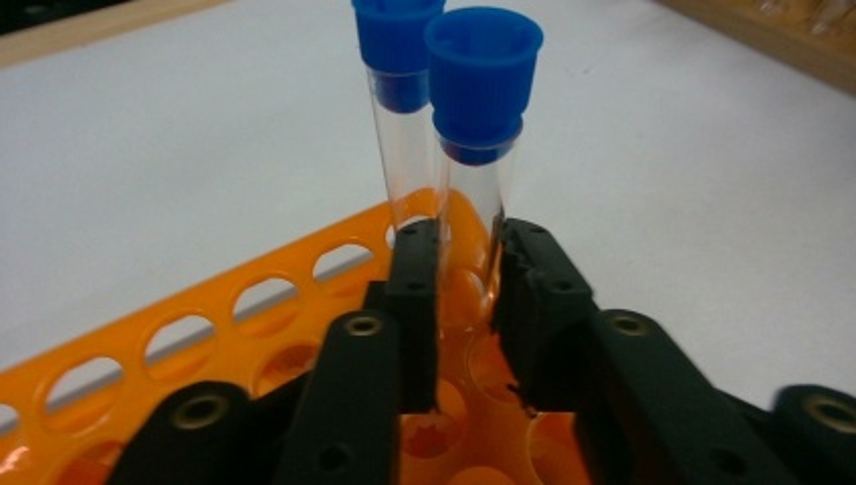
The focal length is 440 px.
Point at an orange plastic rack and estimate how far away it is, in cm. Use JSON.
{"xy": [477, 443], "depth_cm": 8.4}
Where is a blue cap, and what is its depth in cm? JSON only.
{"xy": [483, 39], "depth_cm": 5.8}
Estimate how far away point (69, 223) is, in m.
0.197
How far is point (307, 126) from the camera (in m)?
0.230
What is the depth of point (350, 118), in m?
0.232
